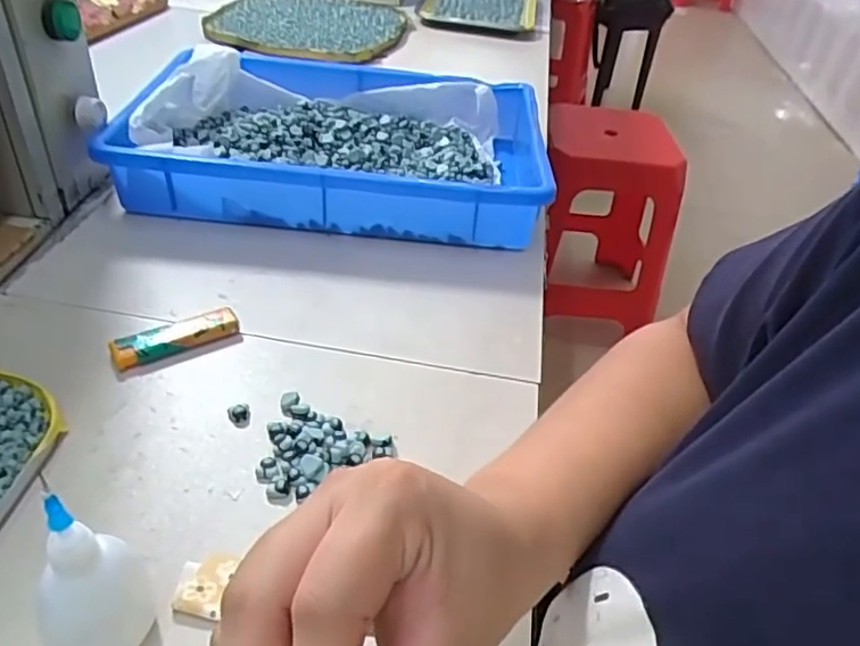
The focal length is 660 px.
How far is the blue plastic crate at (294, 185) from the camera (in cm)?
61.1
